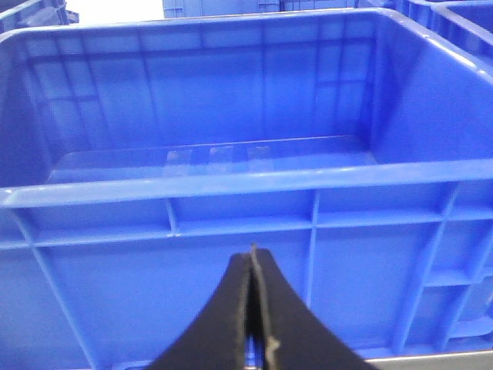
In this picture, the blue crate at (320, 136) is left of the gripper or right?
Going by the photo, right.

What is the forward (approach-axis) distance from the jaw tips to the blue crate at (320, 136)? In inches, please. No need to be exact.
Roughly 14 inches.

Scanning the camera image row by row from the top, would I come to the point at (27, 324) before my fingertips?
No.

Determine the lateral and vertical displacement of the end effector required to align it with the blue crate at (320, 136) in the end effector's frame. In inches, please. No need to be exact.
The gripper should go 4 inches to the right and 2 inches down.

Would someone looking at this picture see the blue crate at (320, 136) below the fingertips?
No.

